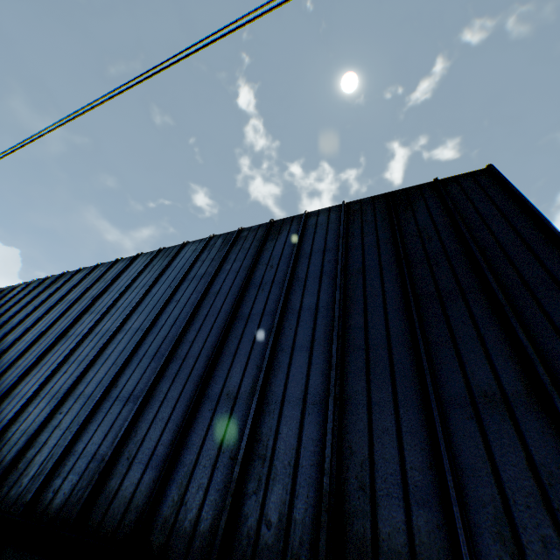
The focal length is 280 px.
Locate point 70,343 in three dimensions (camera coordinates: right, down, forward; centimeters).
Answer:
(-717, 217, 959)

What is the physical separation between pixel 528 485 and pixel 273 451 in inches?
127

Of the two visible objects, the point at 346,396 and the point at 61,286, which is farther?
the point at 61,286

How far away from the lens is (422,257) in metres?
6.58

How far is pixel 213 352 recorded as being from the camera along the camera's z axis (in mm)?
6551

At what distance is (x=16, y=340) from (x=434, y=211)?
1585 centimetres

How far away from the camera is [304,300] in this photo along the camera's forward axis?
693cm

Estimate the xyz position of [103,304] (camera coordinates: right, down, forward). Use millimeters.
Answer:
(-6897, 976, 10953)

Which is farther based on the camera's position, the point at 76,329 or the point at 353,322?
the point at 76,329

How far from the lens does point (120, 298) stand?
10.8 meters

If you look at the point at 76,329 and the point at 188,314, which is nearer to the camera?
the point at 188,314

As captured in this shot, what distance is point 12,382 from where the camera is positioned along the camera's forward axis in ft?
29.6

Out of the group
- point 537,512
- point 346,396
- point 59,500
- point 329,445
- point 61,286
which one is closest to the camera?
point 537,512

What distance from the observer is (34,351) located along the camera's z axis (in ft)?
33.2

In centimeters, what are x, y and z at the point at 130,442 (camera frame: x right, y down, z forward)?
(-299, 326, 562)

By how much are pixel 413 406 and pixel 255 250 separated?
6.94m

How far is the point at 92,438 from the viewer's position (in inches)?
238

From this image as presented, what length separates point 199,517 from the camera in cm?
416

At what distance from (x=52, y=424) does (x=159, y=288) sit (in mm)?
4863

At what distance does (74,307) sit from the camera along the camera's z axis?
11789 millimetres

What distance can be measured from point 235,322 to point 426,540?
5.29 metres

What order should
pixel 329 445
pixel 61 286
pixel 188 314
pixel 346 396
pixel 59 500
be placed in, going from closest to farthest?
pixel 329 445
pixel 346 396
pixel 59 500
pixel 188 314
pixel 61 286

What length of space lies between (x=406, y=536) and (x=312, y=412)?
1.90 m
